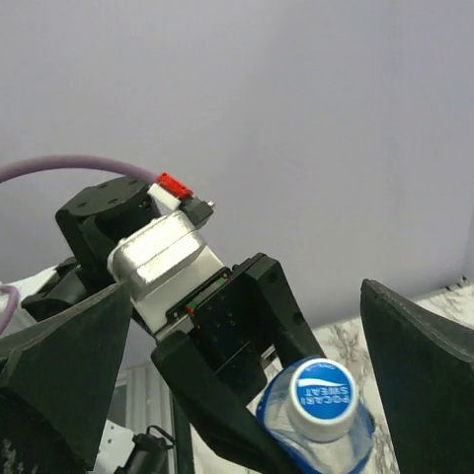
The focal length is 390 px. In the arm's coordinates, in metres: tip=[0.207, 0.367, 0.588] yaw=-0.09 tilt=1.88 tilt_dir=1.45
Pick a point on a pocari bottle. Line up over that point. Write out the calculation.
Pocari bottle: pixel (310, 409)
Spot straight below the gripper: (272, 439)
Offset right in the picture ≈ 0.021 m
Offset up in the picture ≈ -0.016 m, ignoring height (the point only appears above the landing spot because of the viewpoint)
Picture right, in the arm's axes = (cos(yaw), sin(yaw)) = (cos(-0.09), sin(-0.09)) = (0.996, -0.090)
Picture up, in the arm's axes = (-sin(yaw), cos(yaw)) = (0.090, 0.996)
Move = offset right * picture right + offset up * picture up = 0.021 * (0.996, -0.090) + (-0.016) * (0.090, 0.996) = (0.019, -0.018) m
Target = tip + move = (0.207, 0.367) + (0.019, -0.018) = (0.226, 0.349) m
Length of the move = sqrt(0.019^2 + (-0.018)^2) = 0.026 m
Already lined up (within 0.02 m)? 0.026 >= 0.02, so no
